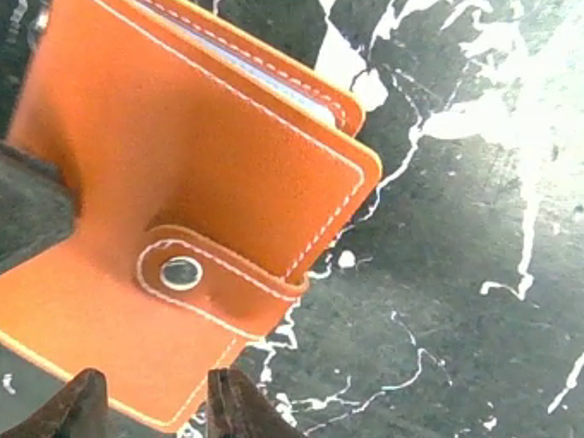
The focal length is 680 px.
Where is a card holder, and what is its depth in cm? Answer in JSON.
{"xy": [215, 169], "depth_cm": 14.6}
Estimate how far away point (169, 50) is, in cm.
13.6
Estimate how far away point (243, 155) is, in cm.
14.3
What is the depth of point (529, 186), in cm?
14.9
